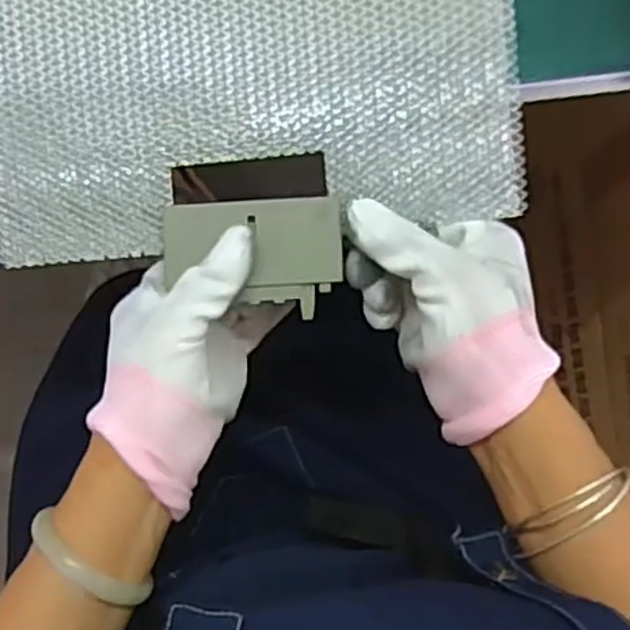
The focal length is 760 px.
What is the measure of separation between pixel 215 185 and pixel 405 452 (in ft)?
2.487

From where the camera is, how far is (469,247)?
37.1 cm

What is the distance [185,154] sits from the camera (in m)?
0.376

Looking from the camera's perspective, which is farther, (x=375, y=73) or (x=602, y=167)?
(x=602, y=167)

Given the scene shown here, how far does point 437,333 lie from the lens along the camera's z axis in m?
0.350

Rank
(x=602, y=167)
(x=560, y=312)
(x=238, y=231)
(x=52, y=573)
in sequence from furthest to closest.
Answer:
(x=560, y=312)
(x=602, y=167)
(x=238, y=231)
(x=52, y=573)

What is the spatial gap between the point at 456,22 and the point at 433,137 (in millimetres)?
51

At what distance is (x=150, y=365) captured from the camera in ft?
1.086

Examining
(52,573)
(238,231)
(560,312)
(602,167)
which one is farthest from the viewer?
(560,312)

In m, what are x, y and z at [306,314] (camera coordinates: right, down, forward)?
(-0.006, 0.001, 0.376)

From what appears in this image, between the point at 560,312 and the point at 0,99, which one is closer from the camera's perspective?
the point at 0,99

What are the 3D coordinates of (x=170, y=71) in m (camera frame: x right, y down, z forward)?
(-0.071, -0.116, 0.377)

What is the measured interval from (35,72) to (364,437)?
0.298 m

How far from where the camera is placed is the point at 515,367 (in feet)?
1.114

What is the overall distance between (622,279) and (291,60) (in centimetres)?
43.4

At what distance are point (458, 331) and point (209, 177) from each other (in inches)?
34.71

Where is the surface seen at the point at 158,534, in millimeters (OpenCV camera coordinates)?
(-74, 103, 339)

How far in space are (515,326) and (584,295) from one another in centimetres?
47.2

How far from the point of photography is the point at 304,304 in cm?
37.7

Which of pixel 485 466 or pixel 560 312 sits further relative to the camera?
pixel 560 312

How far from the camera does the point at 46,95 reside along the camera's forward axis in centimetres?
36.9

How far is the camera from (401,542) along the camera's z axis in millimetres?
423

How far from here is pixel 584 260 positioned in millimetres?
777
